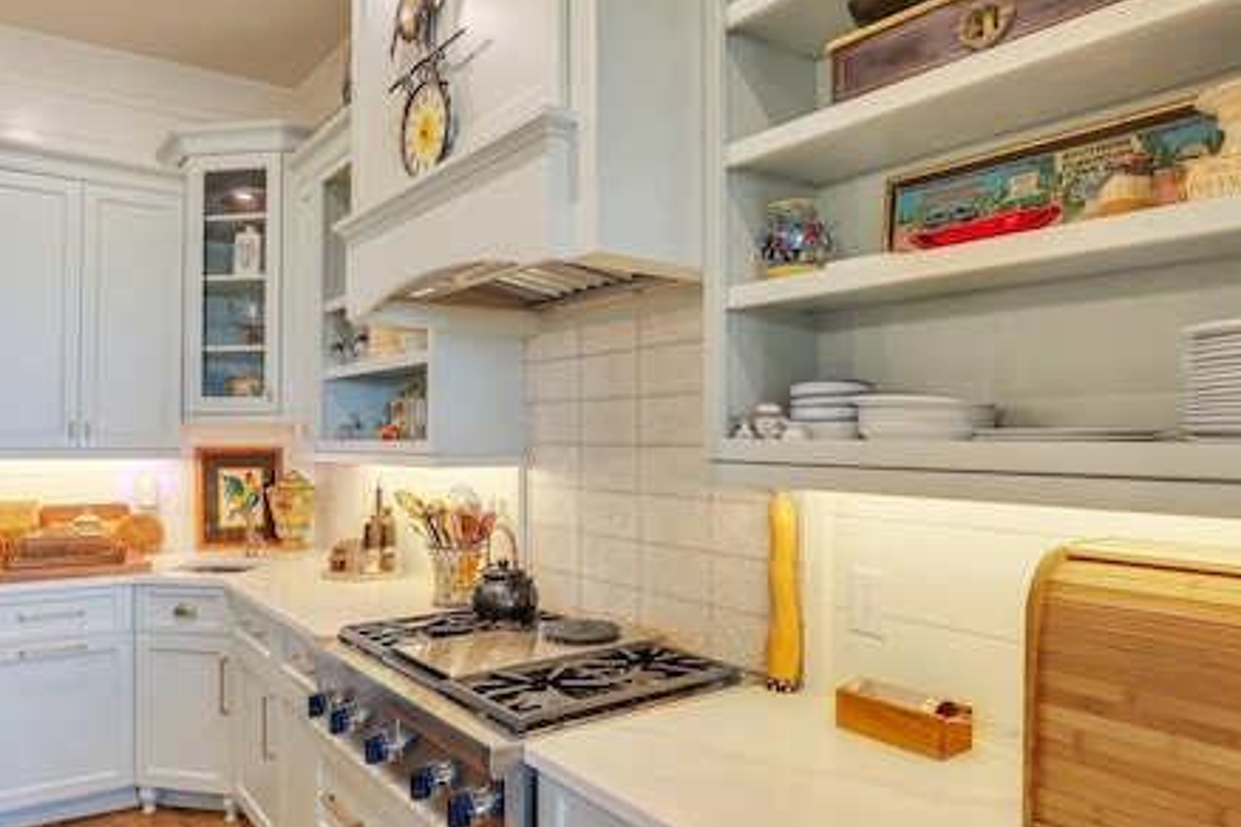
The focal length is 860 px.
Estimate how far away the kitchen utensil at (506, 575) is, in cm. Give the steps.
Edge pixels: (503, 525), (503, 623)
True size ≈ 23.6 cm
Apparent size = 623 - 525 = 98 px
Distance = focal length × true size / apparent size = 860 × 23.6 / 98 = 207.1 cm
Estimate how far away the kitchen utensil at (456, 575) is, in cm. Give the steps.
Edge pixels: (456, 545), (456, 607)
True size ≈ 17.1 cm
Apparent size = 607 - 545 = 62 px
Distance = focal length × true size / apparent size = 860 × 17.1 / 62 = 237.2 cm
